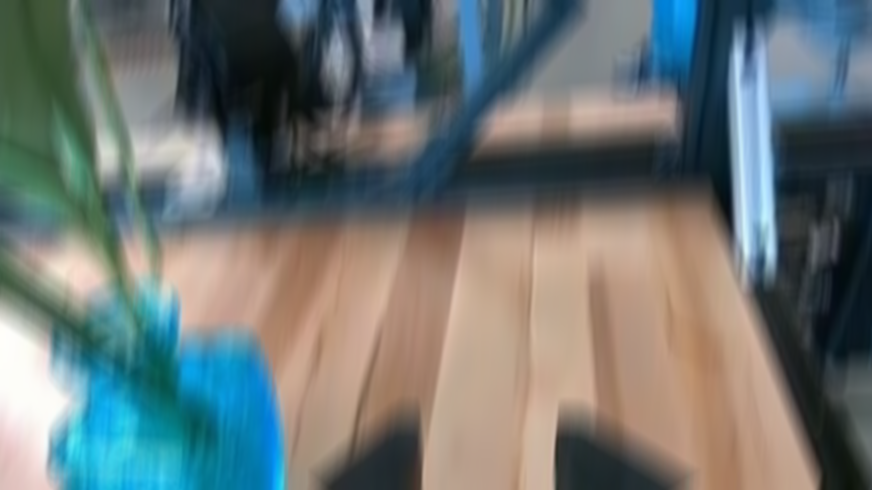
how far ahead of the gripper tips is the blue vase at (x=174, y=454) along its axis approximately 11 cm
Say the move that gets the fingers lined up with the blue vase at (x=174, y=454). left by 11 cm, then down by 6 cm
